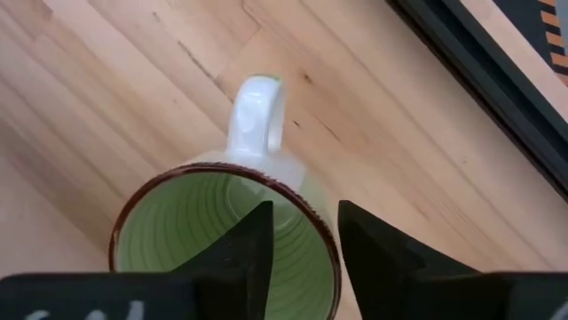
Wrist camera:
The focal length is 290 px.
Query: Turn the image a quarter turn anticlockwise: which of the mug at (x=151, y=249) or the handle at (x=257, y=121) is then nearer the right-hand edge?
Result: the mug
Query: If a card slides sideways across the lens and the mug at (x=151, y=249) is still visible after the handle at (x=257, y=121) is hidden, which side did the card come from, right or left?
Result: right
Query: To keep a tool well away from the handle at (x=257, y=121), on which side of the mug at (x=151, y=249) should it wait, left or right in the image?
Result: left
